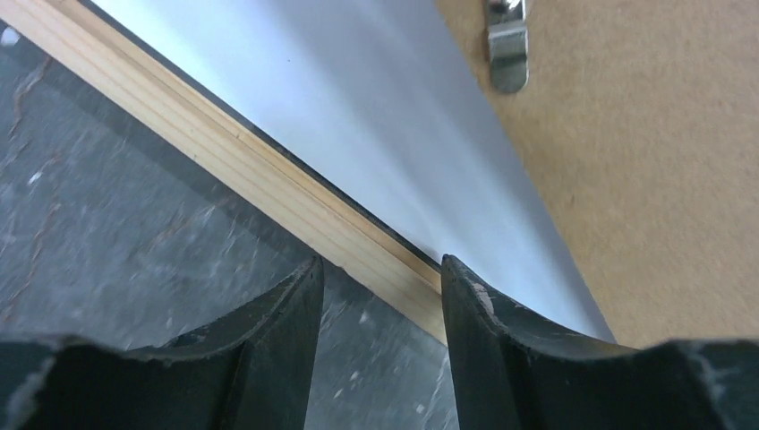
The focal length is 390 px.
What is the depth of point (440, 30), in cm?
13.8
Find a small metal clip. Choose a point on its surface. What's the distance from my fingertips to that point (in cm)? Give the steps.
Where the fingertips would meet: at (380, 264), depth ~ 14.9 cm
Small metal clip: at (501, 30), depth ~ 13.2 cm
Forward = object depth - fingertip depth = 13.2 - 14.9 = -1.7 cm
Right of the fingertips ~ 4.2 cm
Down from the fingertips ~ -8.2 cm
Total distance = sqrt(forward**2 + right**2 + down**2) = sqrt((-1.7)**2 + 4.2**2 + (-8.2)**2) = 9.4 cm
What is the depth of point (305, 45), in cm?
14.0
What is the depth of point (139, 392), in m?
0.04
